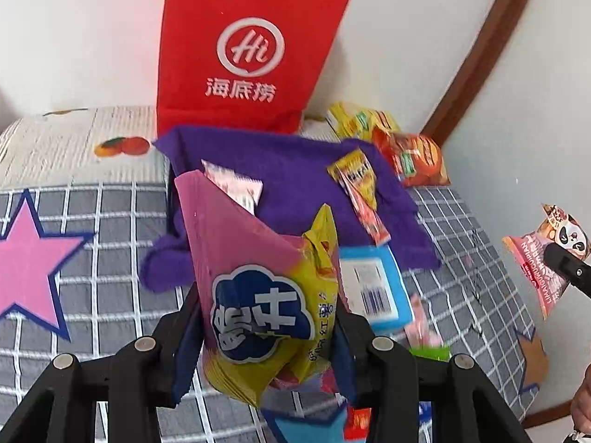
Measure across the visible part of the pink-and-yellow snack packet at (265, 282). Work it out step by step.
True span ≈ 4.9 cm
Edges: (199, 293), (336, 272)
Apparent span = sqrt((336 - 199)^2 + (293 - 272)^2) = 139 px
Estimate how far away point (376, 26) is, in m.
0.421
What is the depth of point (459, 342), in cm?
28.9
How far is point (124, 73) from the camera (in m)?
0.385
